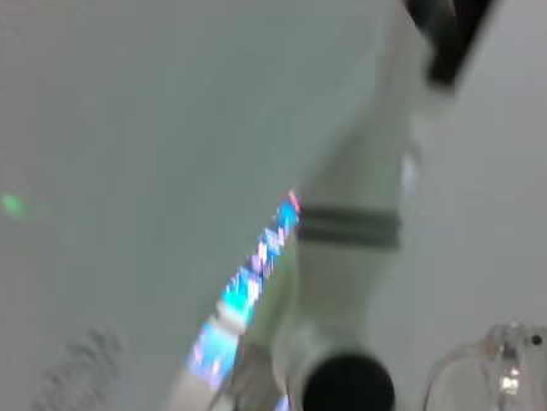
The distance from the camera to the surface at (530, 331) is 74 cm.
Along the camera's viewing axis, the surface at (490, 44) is 82 cm out.
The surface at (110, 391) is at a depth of 27 cm.
